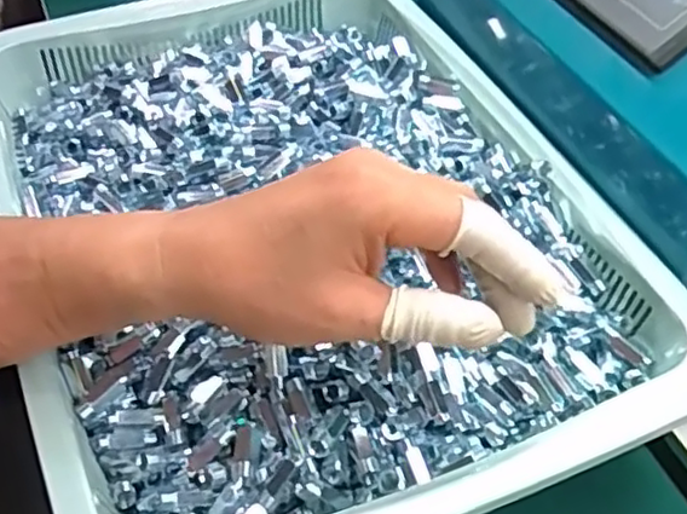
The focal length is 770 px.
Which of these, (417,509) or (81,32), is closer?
(417,509)

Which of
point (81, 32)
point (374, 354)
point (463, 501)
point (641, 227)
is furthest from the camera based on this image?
point (81, 32)

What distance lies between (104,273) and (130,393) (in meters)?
0.086

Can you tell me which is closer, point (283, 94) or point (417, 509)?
point (417, 509)

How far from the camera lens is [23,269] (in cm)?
31.6

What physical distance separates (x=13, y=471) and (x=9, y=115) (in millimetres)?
911

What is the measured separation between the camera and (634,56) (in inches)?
16.80

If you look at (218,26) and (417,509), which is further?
(218,26)

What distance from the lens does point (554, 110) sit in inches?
20.62

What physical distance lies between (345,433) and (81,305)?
134 mm

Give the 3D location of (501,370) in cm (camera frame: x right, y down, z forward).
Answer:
(8.1, 5.9, 40.4)

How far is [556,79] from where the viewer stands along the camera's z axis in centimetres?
53.9

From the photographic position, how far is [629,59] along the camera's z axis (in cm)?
42.7

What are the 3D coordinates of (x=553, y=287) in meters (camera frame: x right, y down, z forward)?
(0.080, 0.012, 0.301)

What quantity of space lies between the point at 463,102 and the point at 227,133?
0.525 ft

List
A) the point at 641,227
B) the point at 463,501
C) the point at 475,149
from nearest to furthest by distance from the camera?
the point at 463,501 < the point at 641,227 < the point at 475,149

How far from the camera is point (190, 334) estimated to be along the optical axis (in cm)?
38.2

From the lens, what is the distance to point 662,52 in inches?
16.43

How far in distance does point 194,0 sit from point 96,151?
156mm

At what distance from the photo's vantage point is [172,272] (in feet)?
0.962

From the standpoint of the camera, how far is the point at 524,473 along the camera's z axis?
13.02 inches

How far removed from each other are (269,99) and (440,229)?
271 millimetres

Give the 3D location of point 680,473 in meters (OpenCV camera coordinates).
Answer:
(0.180, 0.116, 0.422)
